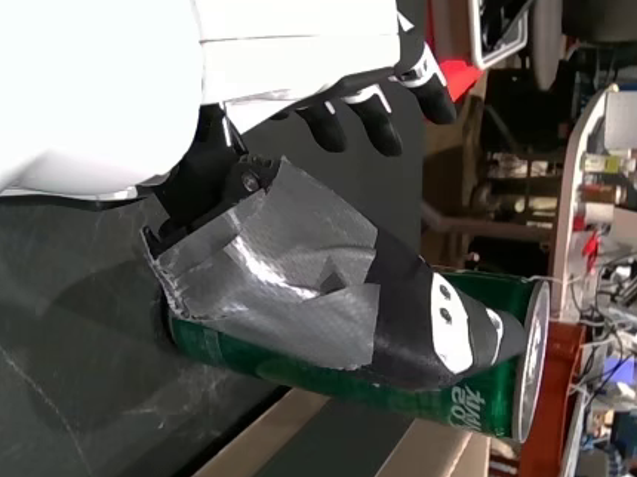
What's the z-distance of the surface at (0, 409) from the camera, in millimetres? Estimated at 163mm.
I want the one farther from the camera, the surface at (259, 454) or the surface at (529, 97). The surface at (529, 97) lies farther out.
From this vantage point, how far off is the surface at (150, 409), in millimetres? 214mm from the camera.
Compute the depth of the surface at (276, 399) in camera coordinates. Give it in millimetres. Around 293mm.
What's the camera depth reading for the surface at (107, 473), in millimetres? Approximately 198mm.
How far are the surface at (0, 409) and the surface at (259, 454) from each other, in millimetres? Best guess: 111mm.
